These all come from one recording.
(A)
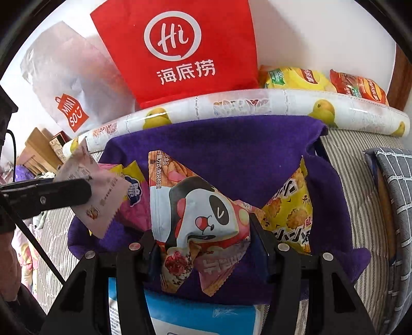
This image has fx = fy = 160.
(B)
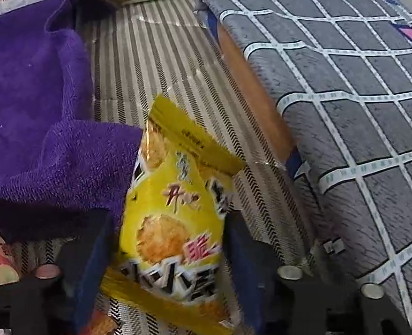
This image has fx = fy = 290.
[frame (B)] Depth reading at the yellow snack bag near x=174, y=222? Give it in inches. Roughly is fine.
4
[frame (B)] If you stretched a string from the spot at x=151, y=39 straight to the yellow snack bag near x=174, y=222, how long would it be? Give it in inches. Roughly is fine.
7
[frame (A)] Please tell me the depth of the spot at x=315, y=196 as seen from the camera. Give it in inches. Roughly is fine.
6
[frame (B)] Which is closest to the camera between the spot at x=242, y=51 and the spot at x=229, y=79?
spot at x=242, y=51
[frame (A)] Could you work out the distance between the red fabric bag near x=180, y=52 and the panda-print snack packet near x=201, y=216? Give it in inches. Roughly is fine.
9
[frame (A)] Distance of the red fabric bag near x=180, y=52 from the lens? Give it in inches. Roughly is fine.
7
